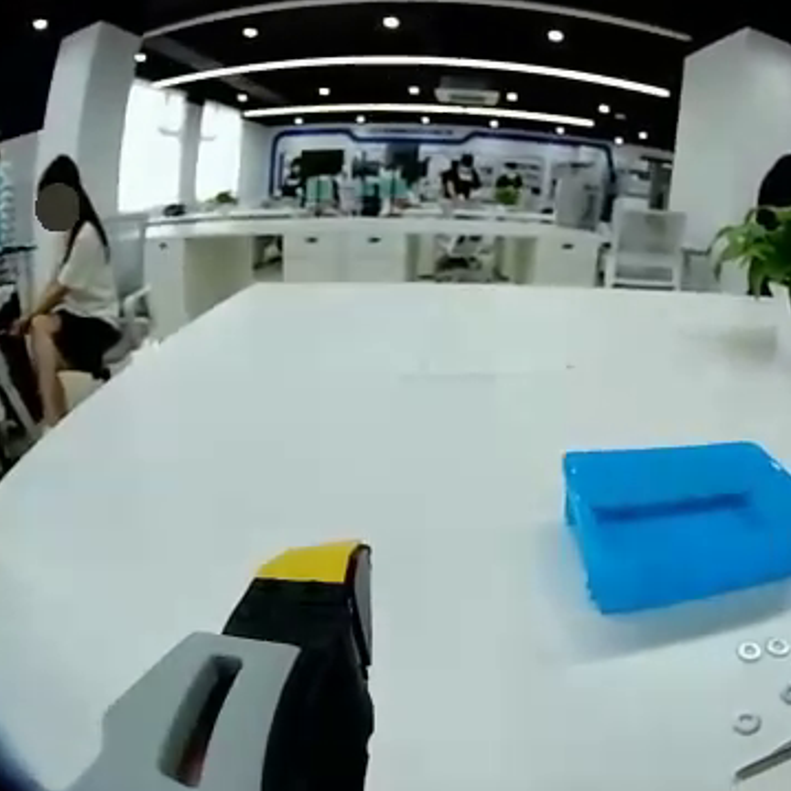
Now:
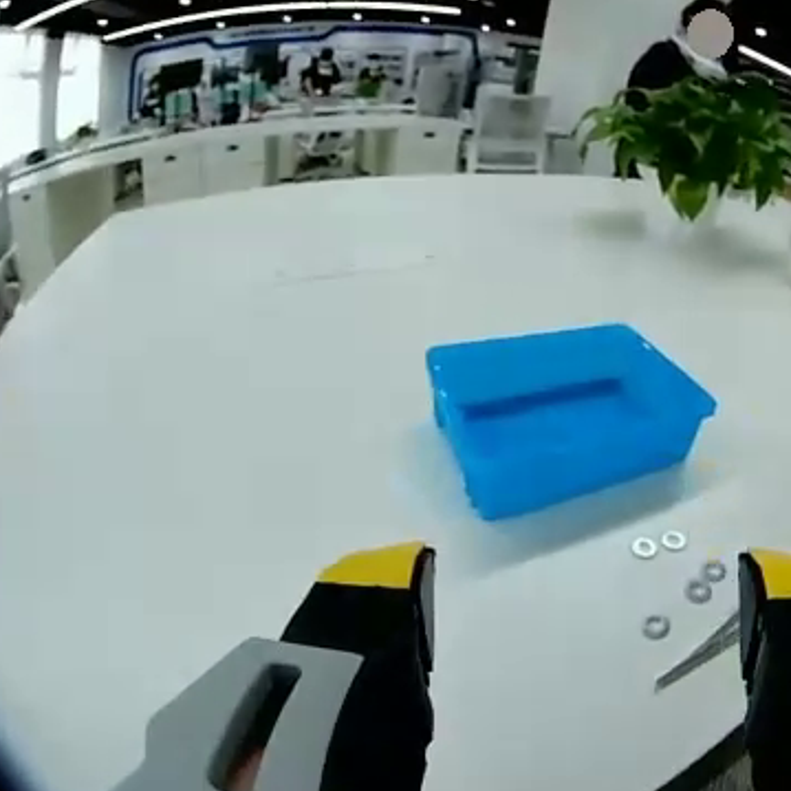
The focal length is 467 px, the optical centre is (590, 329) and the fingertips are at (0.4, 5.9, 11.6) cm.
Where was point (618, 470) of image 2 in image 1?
[733, 578]
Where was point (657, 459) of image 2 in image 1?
[772, 570]
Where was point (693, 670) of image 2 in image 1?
[775, 765]
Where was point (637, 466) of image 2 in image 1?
[752, 576]
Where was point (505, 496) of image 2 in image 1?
[624, 594]
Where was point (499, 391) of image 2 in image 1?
[631, 497]
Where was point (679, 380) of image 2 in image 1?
out of view
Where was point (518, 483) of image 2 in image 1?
[639, 583]
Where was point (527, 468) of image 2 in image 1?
[649, 569]
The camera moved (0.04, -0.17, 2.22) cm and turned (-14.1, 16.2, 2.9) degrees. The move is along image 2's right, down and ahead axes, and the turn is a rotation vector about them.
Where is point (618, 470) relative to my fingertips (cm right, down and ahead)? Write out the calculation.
Same point in image 1: (733, 578)
Lens distortion: too large to triangulate
Depth ≈ 28.5 cm
Right of the camera ≈ 1.7 cm
Down from the camera ≈ 8.9 cm
From the fingertips = (right, down, depth) - fingertips = (1.7, 8.9, 28.5) - (0.4, 5.9, 11.6) = (1.3, 3.0, 16.9) cm
Between the fingers? no
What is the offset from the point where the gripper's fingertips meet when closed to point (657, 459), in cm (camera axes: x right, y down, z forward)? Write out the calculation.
Same point in image 1: (772, 570)
Lens distortion: too large to triangulate
Depth ≈ 30.1 cm
Right of the camera ≈ 4.5 cm
Down from the camera ≈ 8.7 cm
From the fingertips = (right, down, depth) - fingertips = (4.5, 8.7, 30.1) - (0.4, 5.9, 11.6) = (4.1, 2.8, 18.5) cm
Between the fingers? no
